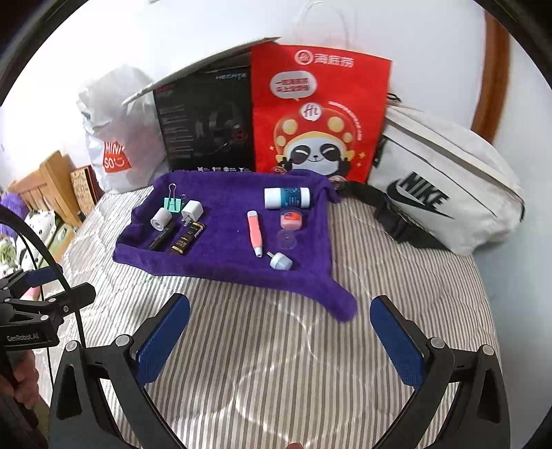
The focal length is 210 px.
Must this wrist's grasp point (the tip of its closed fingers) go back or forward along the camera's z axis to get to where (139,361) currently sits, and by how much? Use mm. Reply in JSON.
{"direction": "back", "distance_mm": 75}

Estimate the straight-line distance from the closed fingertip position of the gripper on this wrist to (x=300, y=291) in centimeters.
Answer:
14.0

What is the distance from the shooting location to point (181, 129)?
1.208 feet

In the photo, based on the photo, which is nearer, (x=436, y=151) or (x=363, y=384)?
(x=363, y=384)

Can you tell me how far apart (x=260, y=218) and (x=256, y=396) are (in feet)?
0.878

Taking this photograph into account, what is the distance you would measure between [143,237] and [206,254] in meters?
0.133

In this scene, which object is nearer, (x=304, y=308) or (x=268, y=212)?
(x=304, y=308)

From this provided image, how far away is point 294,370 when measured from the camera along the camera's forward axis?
204mm

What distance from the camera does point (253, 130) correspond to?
0.367 m

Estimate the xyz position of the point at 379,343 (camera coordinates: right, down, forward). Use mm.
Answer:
(123, 136, 218)

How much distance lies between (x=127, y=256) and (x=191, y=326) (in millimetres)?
164

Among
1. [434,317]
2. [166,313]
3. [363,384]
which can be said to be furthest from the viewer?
[434,317]

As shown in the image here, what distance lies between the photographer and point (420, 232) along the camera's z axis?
12.06 inches

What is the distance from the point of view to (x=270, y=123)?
1.119 ft

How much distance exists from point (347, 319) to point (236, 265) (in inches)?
5.98

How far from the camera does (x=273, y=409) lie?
0.559 ft

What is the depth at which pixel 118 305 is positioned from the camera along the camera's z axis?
242mm

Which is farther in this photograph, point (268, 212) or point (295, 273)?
point (268, 212)

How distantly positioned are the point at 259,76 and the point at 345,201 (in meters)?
0.279

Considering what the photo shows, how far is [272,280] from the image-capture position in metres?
0.256

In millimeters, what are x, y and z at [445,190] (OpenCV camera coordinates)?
(275, -74, 270)

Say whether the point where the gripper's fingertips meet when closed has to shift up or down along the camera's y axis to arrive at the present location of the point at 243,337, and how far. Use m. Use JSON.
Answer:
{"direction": "down", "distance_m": 0.086}

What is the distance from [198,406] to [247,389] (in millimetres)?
63

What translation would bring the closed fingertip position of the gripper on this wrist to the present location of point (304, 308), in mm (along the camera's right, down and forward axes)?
(29, 57, 126)

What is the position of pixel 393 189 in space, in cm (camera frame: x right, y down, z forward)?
(21.5, -8.5, 35.6)

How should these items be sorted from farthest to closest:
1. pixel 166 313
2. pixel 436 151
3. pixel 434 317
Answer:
pixel 436 151 → pixel 434 317 → pixel 166 313

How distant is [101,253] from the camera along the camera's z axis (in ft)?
1.010
